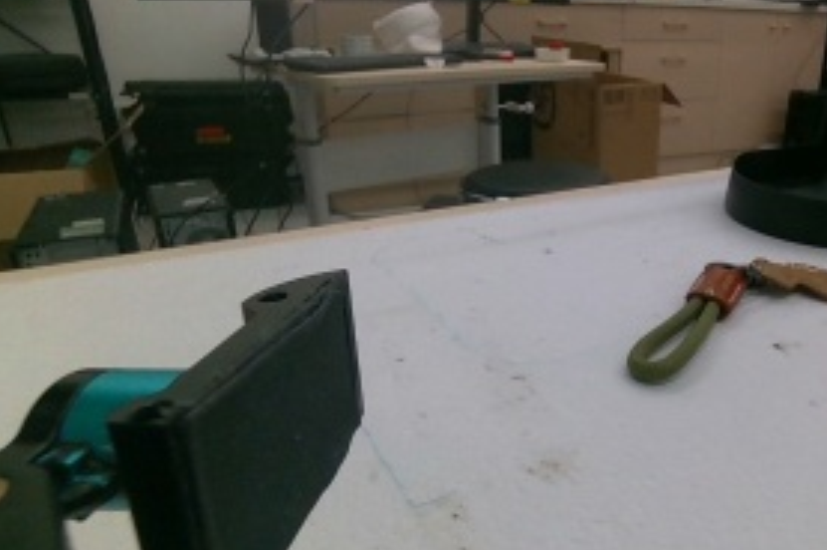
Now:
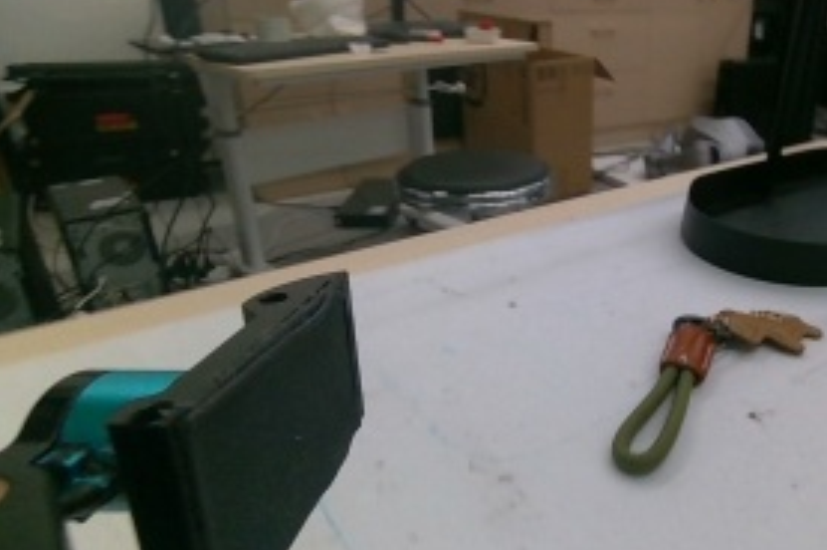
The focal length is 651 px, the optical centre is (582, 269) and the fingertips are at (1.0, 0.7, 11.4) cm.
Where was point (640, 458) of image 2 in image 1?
[653, 366]
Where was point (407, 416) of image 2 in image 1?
[432, 327]
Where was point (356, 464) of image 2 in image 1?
[378, 357]
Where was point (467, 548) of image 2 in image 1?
[472, 426]
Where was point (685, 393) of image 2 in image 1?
[708, 320]
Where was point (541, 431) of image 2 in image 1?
[560, 345]
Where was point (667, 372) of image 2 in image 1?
[692, 302]
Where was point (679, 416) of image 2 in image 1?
[699, 338]
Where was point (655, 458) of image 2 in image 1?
[669, 368]
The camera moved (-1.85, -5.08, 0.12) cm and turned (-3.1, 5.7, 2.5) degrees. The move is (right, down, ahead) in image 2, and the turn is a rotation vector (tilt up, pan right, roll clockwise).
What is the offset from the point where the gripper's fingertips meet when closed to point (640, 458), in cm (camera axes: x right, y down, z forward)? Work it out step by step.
Match in image 1: (653, 366)
Lens distortion: small
With the camera's turn undone = (653, 366) rotated by (3.1, -5.7, -2.5) degrees = (591, 328)
Parallax in y = 328 - 458 = -130 px
Pixels from centre = 328 - 269 = 59 px
Depth = (focal length * move down - pixels from centre * move ahead) / parallax = (651 * (-5.08) - 59 * 0.12) / (-130) = (-3307.08 - 7.08) / (-130) = -3314.16 / (-130) = 25.5 cm
Right of the camera = (x - centre x) * depth / focal length = (640 - 582) * 25.5 / 651 = 2.3 cm
Down from the camera = (y - centre y) * depth / focal length = (458 - 269) * 25.5 / 651 = 7.4 cm
From the fingertips = (right, down, depth) - fingertips = (2.3, 7.4, 25.5) - (1.0, 0.7, 11.4) = (1.3, 6.7, 14.1) cm
Between the fingers? no
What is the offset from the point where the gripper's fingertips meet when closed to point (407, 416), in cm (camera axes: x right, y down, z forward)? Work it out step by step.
Match in image 1: (432, 327)
Lens distortion: small
With the camera's turn undone = (432, 327) rotated by (3.1, -5.7, -2.5) degrees = (365, 301)
Parallax in y = 301 - 416 = -115 px
Pixels from centre = 301 - 269 = 32 px
Depth = (focal length * move down - pixels from centre * move ahead) / parallax = (651 * (-5.08) - 32 * 0.12) / (-115) = (-3307.08 - 3.84) / (-115) = -3310.92 / (-115) = 28.8 cm
Right of the camera = (x - centre x) * depth / focal length = (407 - 582) * 28.8 / 651 = -7.7 cm
Down from the camera = (y - centre y) * depth / focal length = (416 - 269) * 28.8 / 651 = 6.5 cm
From the fingertips = (right, down, depth) - fingertips = (-7.7, 6.5, 28.8) - (1.0, 0.7, 11.4) = (-8.7, 5.8, 17.4) cm
Between the fingers? no
